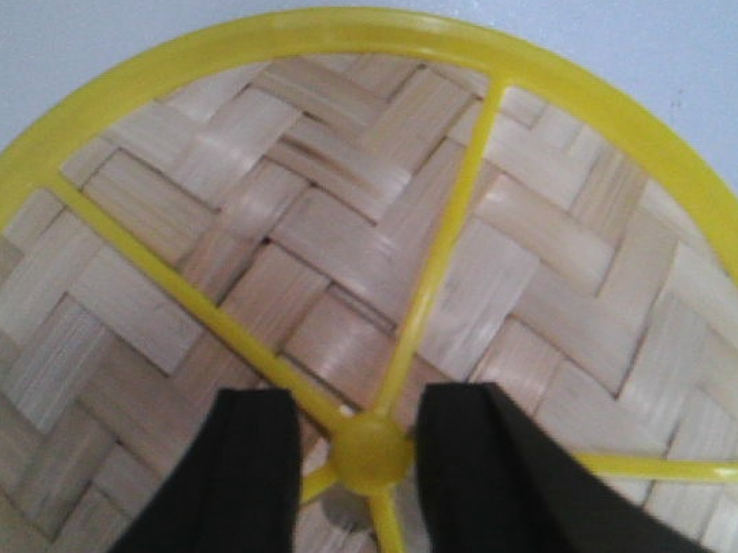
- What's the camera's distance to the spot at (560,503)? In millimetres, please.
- Depth: 81 millimetres.
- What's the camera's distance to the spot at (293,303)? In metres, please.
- It's about 0.144 metres away.
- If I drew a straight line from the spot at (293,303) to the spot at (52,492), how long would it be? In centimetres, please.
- Approximately 6.1 centimetres.
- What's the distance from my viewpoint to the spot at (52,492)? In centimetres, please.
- Estimated at 13.6 centimetres.
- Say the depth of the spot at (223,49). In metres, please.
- Approximately 0.167 metres.
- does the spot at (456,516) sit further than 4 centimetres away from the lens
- yep
